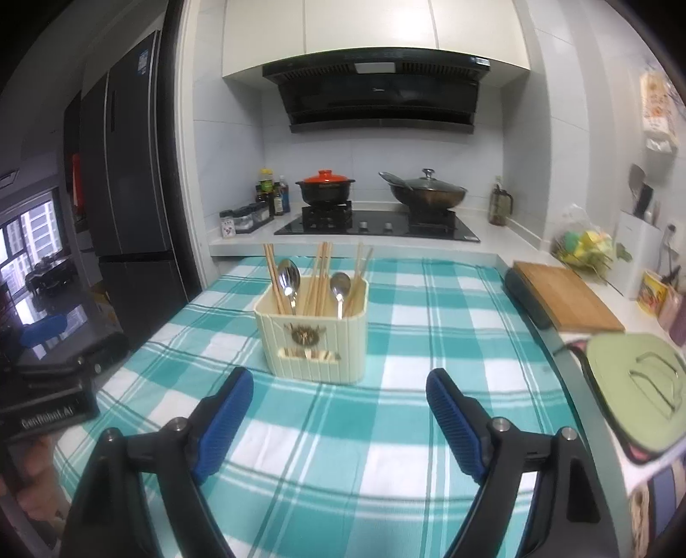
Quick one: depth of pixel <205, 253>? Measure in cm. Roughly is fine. 91
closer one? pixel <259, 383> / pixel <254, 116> pixel <259, 383>
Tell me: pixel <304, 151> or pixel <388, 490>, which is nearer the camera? pixel <388, 490>
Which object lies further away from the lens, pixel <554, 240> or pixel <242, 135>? pixel <242, 135>
